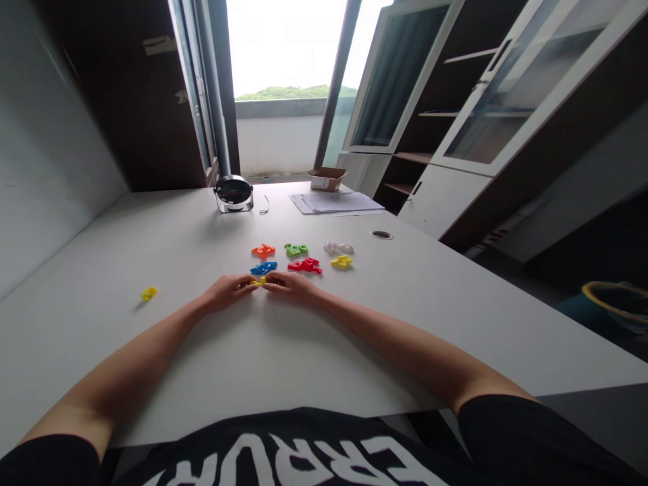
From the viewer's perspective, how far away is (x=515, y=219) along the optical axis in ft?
6.141

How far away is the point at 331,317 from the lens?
42.8cm

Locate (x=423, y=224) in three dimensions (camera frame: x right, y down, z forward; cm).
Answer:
(69.9, -18.8, 198.2)

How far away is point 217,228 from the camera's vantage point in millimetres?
687

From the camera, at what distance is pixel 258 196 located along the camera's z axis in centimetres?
96.9

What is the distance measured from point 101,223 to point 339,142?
2.140 metres

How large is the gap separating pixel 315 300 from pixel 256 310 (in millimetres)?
126

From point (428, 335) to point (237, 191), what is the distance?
0.734 m

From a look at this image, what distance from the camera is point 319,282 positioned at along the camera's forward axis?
1.814ft

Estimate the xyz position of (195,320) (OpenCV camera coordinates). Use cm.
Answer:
(-22.8, 19.2, 33.6)

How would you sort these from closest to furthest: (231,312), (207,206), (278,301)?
(231,312) < (278,301) < (207,206)

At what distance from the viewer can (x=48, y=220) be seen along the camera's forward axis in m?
0.397

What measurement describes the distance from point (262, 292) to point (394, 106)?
214.6cm

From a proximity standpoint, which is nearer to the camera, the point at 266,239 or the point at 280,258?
the point at 280,258

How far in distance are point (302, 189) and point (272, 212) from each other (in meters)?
0.343

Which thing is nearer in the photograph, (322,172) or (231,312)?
(231,312)

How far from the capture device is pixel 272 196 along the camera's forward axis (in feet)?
3.217

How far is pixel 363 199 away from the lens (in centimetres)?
104.4

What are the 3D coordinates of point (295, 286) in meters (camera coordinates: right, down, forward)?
(-0.060, 0.118, 0.436)

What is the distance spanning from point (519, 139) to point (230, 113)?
177.4 centimetres

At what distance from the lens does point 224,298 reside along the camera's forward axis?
0.387 m

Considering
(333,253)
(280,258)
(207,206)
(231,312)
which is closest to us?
(231,312)

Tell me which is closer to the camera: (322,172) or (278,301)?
(278,301)
